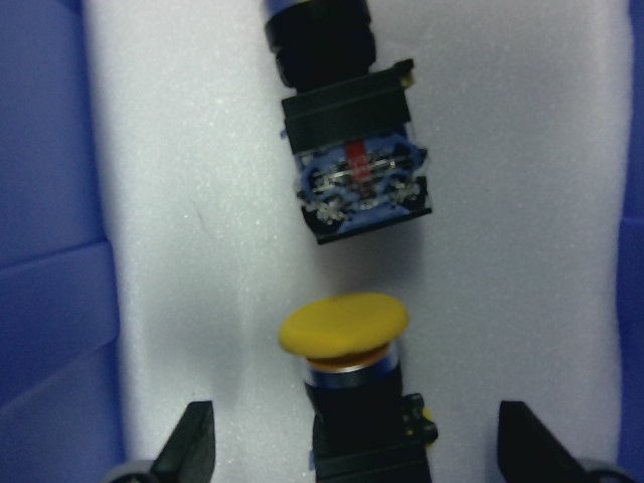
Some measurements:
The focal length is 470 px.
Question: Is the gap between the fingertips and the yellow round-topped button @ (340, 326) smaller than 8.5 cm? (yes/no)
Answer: Yes.

